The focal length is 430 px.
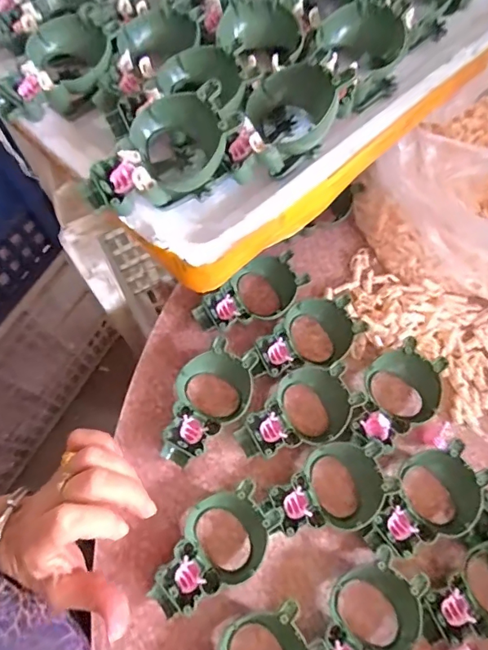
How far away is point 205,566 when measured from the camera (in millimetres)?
310

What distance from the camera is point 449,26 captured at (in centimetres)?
35.5

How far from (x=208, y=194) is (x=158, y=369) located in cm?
16.6

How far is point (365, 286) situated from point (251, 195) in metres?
0.167

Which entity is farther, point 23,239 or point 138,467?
point 23,239

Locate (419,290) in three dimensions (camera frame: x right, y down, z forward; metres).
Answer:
(0.159, -0.031, 0.390)

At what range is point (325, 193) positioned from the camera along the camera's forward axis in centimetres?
28.4

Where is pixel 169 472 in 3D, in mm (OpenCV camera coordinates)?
(-60, 118, 345)

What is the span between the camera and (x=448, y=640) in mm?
292

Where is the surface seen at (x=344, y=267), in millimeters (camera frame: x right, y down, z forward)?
(97, -55, 414)

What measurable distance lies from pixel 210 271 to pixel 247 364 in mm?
121

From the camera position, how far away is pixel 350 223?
16.83 inches

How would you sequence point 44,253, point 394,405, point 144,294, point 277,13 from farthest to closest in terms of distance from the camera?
point 44,253 → point 144,294 → point 394,405 → point 277,13

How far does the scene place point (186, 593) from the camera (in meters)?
0.303

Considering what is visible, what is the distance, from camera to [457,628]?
11.74 inches

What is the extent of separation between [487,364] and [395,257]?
0.123 m

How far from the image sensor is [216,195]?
281mm

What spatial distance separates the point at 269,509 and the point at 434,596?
12.9 centimetres

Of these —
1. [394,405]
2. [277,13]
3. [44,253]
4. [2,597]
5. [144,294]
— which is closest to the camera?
[2,597]

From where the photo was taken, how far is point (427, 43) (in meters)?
0.345

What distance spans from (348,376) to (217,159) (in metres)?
0.217

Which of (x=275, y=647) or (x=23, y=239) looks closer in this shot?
(x=275, y=647)

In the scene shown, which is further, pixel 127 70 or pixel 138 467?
pixel 138 467
